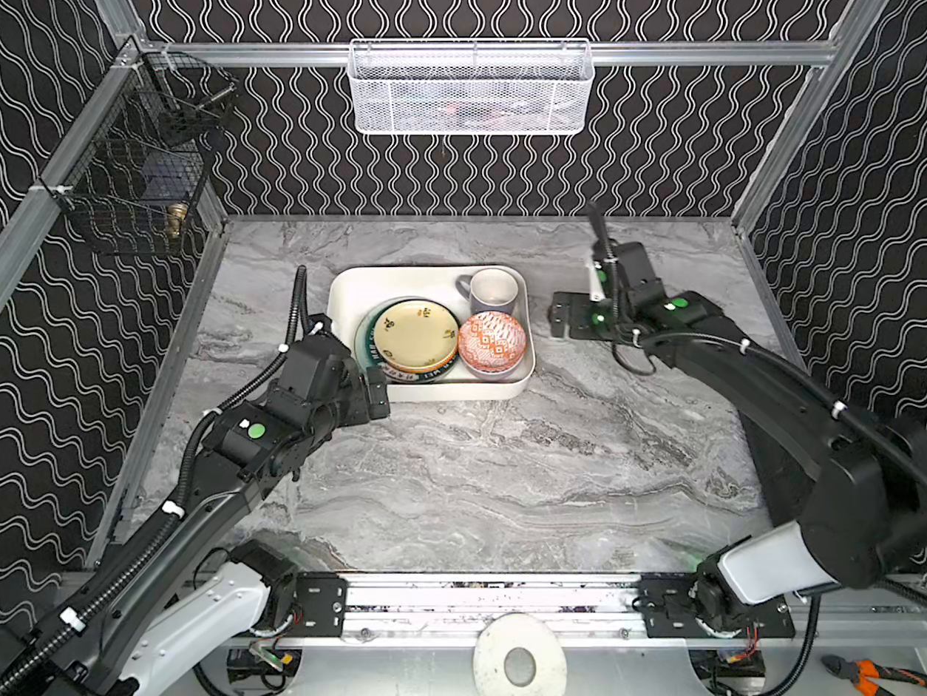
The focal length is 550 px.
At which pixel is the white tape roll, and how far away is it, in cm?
(498, 634), 73.4 cm
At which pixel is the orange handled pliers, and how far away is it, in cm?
(866, 674), 70.1 cm
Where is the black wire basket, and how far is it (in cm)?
(134, 185), 95.6 cm
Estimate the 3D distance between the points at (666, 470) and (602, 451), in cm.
10.3
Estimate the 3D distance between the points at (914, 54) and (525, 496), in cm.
87.4
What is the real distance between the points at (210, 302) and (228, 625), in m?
0.64
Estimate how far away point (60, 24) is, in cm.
77.5
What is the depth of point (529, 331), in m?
0.95
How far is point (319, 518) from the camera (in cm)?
83.6
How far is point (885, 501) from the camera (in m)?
0.43
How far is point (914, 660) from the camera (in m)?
0.73
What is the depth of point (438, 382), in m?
0.95
